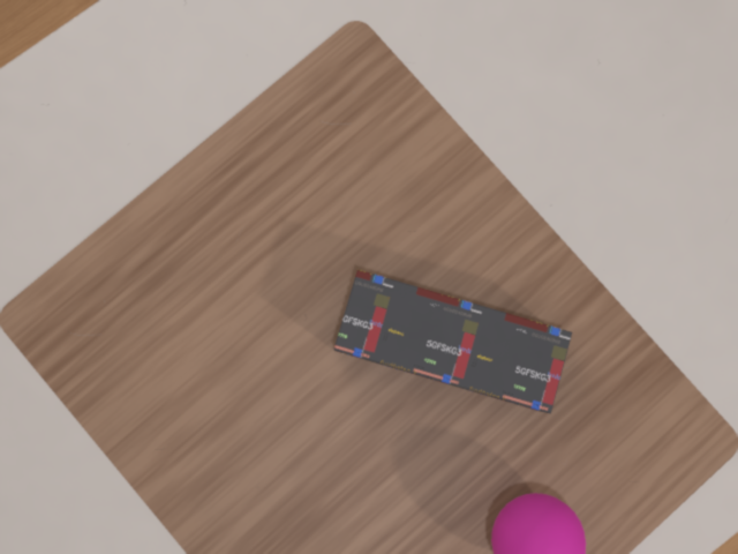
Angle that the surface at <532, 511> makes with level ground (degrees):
51
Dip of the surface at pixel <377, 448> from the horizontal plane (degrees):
0
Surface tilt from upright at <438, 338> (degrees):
90
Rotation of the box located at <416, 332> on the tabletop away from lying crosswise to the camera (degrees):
16
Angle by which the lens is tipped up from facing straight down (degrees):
7
